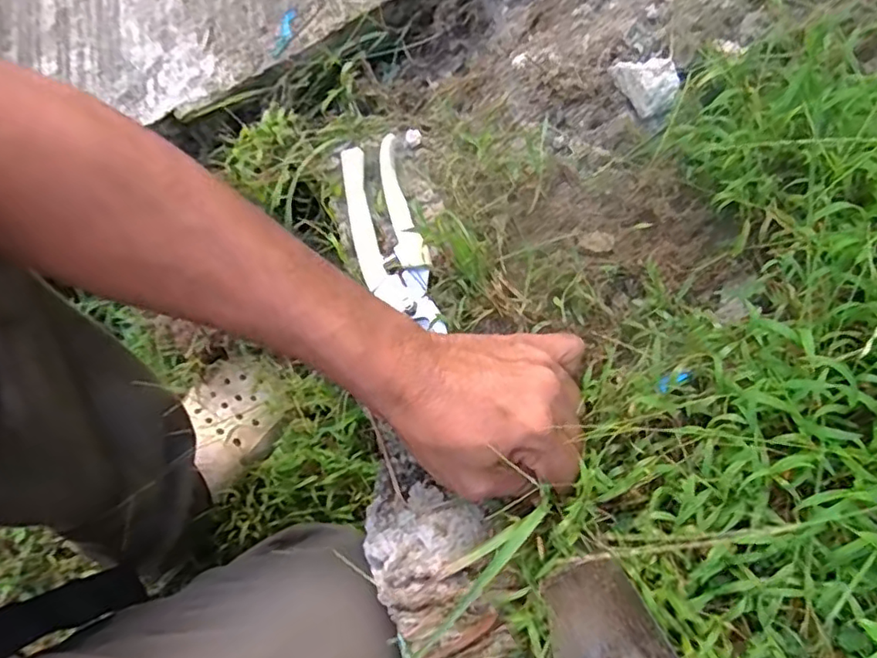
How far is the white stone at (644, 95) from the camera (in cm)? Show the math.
Opposite edges: (613, 82), (681, 82)
True span ≈ 4.5 cm
Span in the image = 681 - 613 = 68 px
Focal length ≈ 610 px
Distance = focal length · true span / span in the image = 610 · 4.5 / 68 = 40.4 cm
